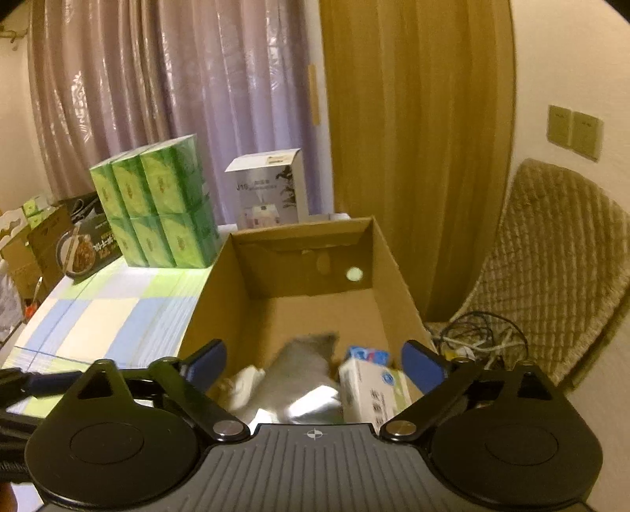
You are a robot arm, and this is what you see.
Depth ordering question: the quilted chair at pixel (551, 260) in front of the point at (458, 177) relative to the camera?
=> Yes.
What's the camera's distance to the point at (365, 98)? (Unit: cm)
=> ~56.7 cm.
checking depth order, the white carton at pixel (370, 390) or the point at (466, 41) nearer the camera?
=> The white carton at pixel (370, 390).
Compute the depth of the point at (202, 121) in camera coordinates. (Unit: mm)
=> ~1318 mm.
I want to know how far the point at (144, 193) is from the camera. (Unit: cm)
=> ~49.2 cm.
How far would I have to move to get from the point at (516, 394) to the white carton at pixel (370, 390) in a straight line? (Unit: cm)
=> ~20.5 cm.
